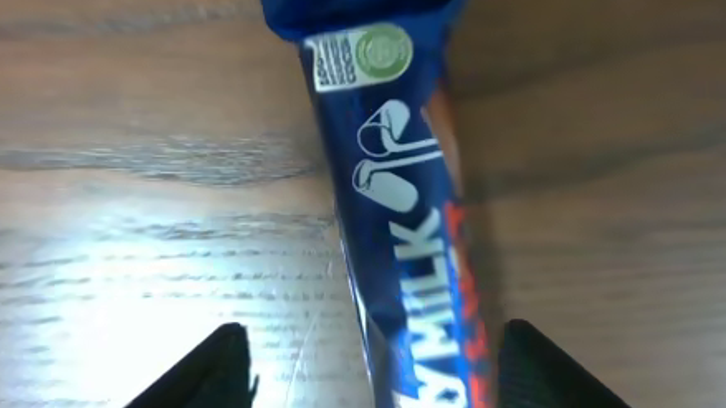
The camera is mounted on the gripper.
Input: How far away is the blue packet seen at (363, 4) from the hand's fingertips? In cm, please. Digits only.
Output: 6.4
